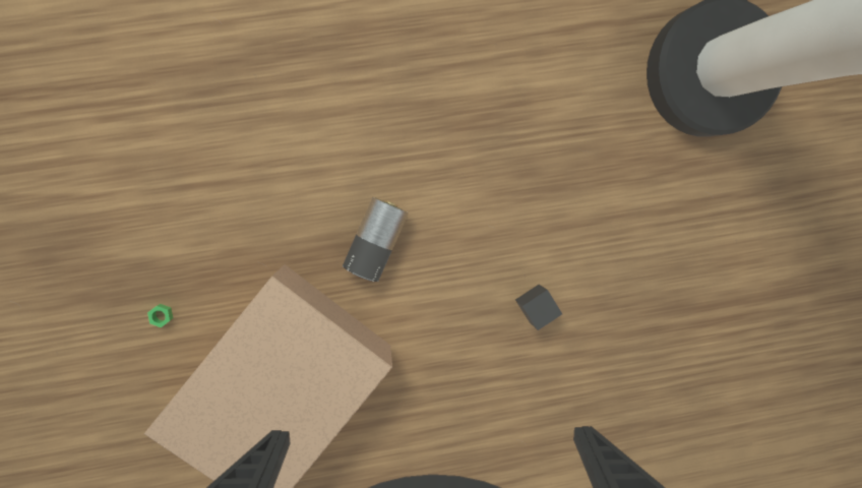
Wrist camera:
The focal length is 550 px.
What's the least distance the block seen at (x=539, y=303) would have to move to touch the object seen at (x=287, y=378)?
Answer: approximately 93 millimeters
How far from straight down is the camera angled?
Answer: approximately 9 deg
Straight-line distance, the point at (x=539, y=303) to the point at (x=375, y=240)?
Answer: approximately 118 millimeters
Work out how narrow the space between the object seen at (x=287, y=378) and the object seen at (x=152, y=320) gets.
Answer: approximately 34 millimeters
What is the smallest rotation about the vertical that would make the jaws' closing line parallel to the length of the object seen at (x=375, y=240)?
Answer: approximately 65 deg
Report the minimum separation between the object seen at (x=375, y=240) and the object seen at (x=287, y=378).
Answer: approximately 25 millimeters
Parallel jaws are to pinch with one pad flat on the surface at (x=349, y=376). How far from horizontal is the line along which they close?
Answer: approximately 90 deg
